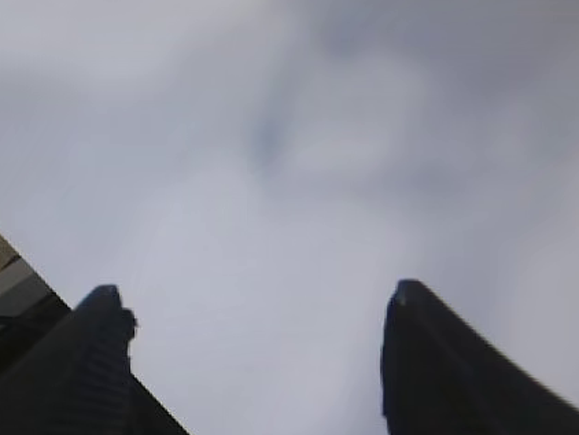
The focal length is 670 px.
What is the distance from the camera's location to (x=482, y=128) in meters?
0.338

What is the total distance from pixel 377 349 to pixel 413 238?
5.9 cm

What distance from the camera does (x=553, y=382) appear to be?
0.337 m

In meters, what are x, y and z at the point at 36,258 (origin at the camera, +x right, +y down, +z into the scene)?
(-0.147, 0.024, 0.390)

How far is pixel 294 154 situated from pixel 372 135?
0.042m

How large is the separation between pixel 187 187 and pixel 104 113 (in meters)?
0.066

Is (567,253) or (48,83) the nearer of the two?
(567,253)

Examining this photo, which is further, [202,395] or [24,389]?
[202,395]

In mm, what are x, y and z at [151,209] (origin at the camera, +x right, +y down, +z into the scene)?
(-77, -5, 373)

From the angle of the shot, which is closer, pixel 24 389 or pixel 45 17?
pixel 24 389

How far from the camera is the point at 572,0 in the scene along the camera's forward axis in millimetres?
328

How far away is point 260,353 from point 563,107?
0.645ft

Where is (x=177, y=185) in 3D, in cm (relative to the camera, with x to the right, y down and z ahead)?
(-6.2, -1.7, 37.0)

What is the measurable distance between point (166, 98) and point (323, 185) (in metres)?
0.101

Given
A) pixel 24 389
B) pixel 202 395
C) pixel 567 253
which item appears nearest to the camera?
pixel 24 389

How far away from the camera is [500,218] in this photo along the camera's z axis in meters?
0.339

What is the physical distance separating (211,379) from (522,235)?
177 millimetres

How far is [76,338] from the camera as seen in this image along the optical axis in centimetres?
9.6

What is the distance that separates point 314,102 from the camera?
35.3 centimetres

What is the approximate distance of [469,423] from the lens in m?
0.082

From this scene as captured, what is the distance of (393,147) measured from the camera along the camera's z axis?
0.346 m

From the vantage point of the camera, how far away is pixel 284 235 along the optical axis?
0.359 metres

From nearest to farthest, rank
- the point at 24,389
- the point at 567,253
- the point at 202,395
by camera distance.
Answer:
the point at 24,389 → the point at 567,253 → the point at 202,395
